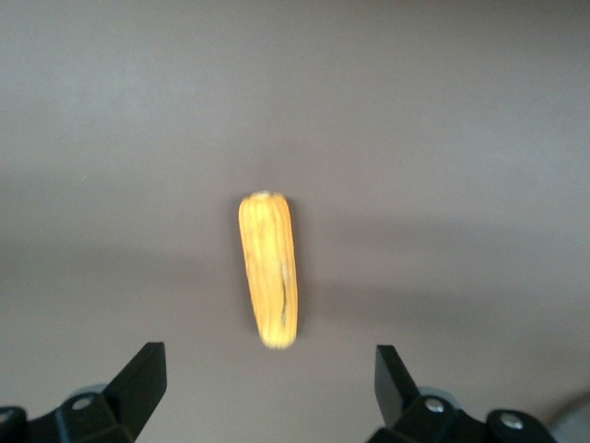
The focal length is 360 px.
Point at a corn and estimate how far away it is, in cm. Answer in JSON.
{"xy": [265, 217], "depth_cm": 32.3}
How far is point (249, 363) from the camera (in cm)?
40.0
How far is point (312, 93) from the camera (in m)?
0.346
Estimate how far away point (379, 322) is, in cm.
38.9
